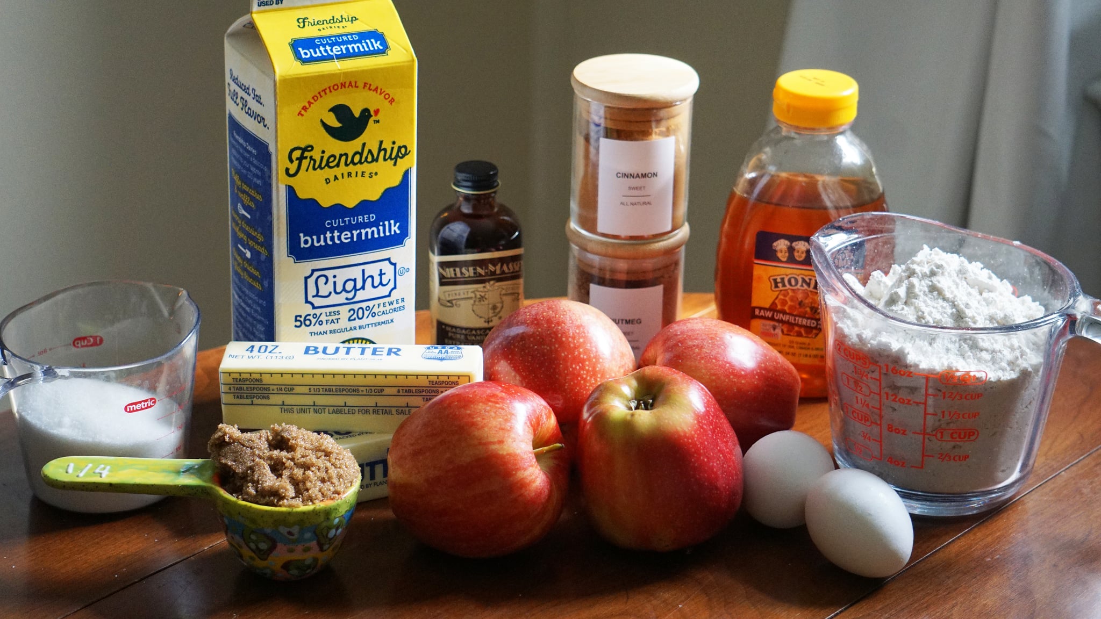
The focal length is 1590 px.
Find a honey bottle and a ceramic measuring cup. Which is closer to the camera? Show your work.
Honey bottle: at (792, 215), depth ≈ 82.7 cm
Ceramic measuring cup: at (240, 518), depth ≈ 66.1 cm
Comparison: 66.1 < 82.7
Answer: ceramic measuring cup
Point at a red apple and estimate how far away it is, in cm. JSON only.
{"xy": [656, 460], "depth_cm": 68.1}
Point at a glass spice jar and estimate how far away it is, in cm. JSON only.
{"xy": [632, 144], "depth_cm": 81.4}
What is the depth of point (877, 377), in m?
0.72
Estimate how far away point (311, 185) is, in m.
0.76
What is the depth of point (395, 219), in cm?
79.1
